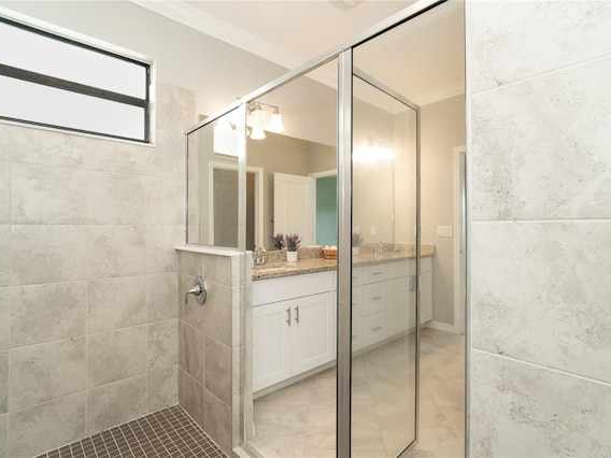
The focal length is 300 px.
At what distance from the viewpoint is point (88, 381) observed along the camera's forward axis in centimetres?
185

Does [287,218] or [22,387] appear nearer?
[22,387]

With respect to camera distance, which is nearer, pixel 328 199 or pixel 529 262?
pixel 529 262

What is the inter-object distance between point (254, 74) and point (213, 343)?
2314mm

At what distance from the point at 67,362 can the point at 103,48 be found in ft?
6.40

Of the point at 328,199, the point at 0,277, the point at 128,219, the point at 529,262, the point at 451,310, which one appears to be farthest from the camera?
the point at 328,199

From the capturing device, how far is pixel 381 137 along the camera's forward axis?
1.24 meters

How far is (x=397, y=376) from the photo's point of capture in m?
1.36

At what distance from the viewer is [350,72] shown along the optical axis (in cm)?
112

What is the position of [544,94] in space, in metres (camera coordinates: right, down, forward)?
(0.50, -0.28, 0.61)

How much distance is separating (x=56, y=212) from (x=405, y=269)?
192 cm

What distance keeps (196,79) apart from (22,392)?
2271 mm

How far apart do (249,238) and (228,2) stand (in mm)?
1794

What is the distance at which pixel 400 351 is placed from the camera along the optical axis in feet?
4.45

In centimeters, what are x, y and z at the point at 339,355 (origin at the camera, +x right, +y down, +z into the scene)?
(13, 49, 115)

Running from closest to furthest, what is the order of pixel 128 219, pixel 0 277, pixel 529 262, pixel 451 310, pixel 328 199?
pixel 529 262, pixel 451 310, pixel 0 277, pixel 128 219, pixel 328 199

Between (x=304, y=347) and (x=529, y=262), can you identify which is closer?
(x=529, y=262)

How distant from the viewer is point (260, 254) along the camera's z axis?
103 inches

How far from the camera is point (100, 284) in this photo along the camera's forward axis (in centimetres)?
190

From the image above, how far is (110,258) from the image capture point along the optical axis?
1.93 m

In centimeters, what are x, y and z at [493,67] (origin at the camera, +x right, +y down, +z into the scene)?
(44, -38, 68)

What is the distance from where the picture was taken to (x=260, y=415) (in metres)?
1.96

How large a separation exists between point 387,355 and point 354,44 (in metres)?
1.26
